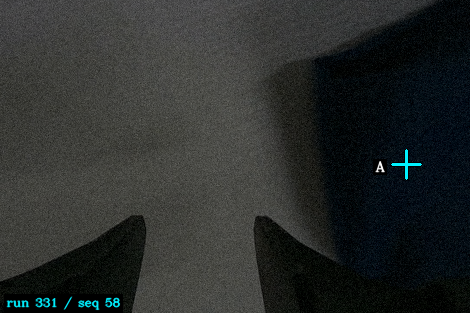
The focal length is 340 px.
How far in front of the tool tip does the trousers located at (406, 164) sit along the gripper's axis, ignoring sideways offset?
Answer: 5.6 centimeters
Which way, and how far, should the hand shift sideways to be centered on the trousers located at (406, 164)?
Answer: Right: 12.4 centimeters
